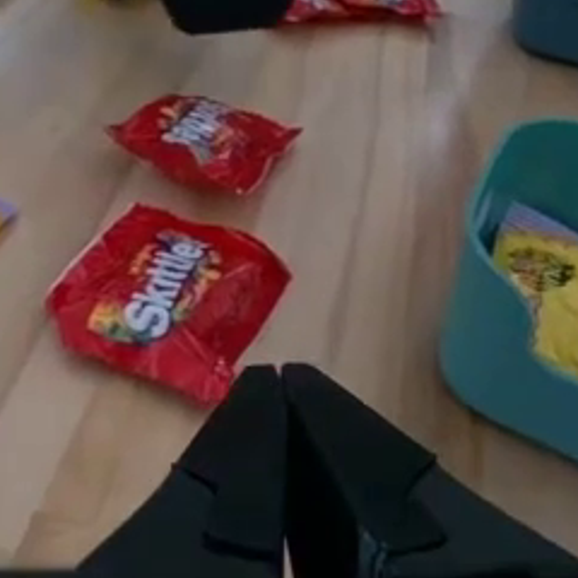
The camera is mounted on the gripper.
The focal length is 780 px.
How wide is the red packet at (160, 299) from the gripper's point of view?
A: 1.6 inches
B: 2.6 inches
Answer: B
